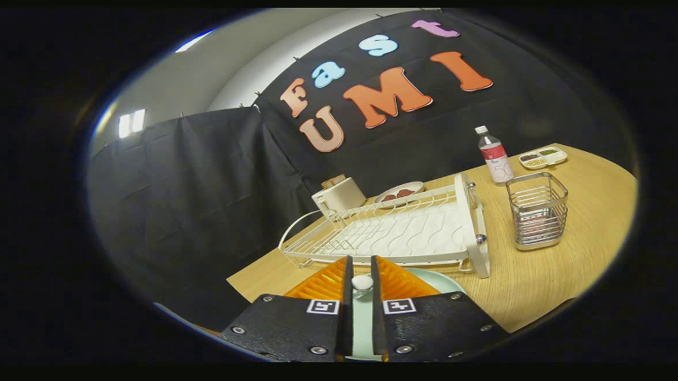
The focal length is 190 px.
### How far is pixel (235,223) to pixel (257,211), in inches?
6.4 inches

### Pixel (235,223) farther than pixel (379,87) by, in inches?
11.2 inches

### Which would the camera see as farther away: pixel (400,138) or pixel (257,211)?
pixel (257,211)

